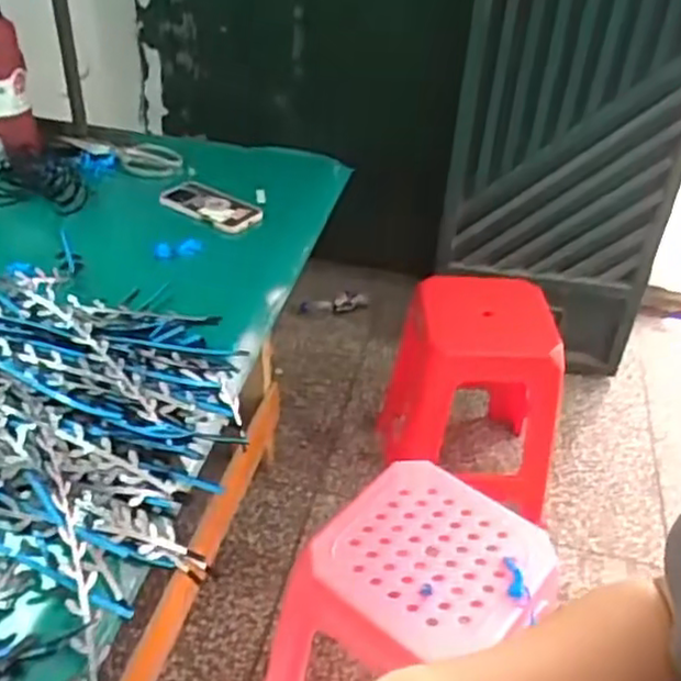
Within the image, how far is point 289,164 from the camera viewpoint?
1257 mm

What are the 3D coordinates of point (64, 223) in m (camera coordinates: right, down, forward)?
(-0.424, -0.180, 1.163)

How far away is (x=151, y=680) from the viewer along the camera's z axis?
1.32 metres

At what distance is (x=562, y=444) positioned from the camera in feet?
5.95

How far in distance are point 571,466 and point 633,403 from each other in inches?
13.59

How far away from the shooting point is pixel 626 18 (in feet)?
5.68

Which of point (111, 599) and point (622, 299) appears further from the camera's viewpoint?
point (622, 299)

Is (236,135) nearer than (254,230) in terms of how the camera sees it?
No

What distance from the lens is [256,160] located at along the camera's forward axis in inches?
49.30

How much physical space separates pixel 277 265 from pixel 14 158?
1.475ft

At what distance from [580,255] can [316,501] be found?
2.877 ft

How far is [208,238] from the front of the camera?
1.15 m

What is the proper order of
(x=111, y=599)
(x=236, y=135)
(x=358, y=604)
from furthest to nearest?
(x=236, y=135) → (x=358, y=604) → (x=111, y=599)

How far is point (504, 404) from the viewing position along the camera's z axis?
181.8cm

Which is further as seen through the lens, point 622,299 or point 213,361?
point 622,299

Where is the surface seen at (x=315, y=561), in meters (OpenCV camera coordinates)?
(-0.033, 0.294, 1.012)

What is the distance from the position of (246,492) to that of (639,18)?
1.40 metres

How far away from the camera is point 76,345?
799mm

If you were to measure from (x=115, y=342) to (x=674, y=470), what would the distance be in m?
1.48

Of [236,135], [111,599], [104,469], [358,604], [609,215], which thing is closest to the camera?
[111,599]

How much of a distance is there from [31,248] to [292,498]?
738 millimetres

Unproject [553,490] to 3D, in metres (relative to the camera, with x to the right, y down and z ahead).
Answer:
(0.482, 0.340, 1.720)

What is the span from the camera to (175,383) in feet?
2.65
